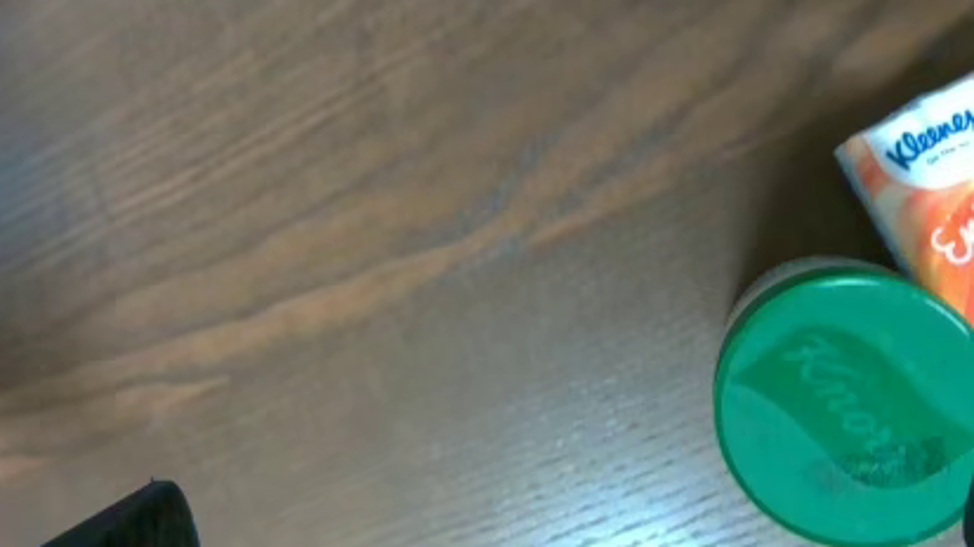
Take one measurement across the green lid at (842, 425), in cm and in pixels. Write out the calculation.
True size ≈ 6.2 cm
Edges: (783, 524), (923, 293)
Size in pixels = sqrt((923 - 783)^2 + (524 - 293)^2) = 270 px
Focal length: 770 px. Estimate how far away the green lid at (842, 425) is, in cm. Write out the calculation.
Distance from the camera = focal length * true size / size in pixels = 770 * 6.2 / 270 = 17.7 cm
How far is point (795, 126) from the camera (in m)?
0.256
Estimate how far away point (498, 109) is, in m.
0.281
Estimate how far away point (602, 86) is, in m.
0.272
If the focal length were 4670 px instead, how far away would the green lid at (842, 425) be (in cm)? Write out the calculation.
Distance from the camera = focal length * true size / size in pixels = 4670 * 6.2 / 270 = 107.2 cm
